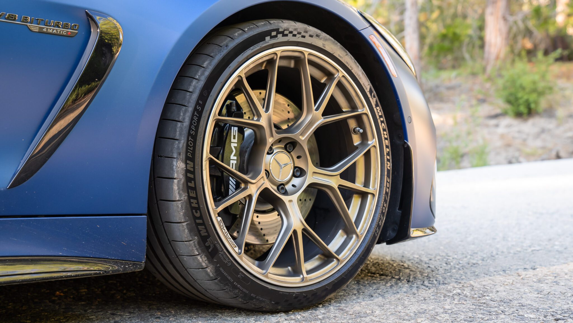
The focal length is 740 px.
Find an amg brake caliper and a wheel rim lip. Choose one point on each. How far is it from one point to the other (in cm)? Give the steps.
Amg brake caliper: at (232, 152), depth ≈ 191.8 cm
Wheel rim lip: at (209, 196), depth ≈ 170.7 cm
Gap in the image plane ≈ 11.1 cm
Depth gap = 191.8 - 170.7 = 21.1 cm
Distance = √(gap in the image plane² + depth gap²) = √(11.1² + 21.1²) = 23.8 cm
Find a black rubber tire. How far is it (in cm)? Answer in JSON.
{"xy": [183, 188], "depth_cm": 166.0}
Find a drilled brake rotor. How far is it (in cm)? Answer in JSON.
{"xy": [263, 209], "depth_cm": 205.0}
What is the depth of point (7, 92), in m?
1.49
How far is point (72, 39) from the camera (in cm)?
154.5
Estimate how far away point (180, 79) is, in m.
1.70
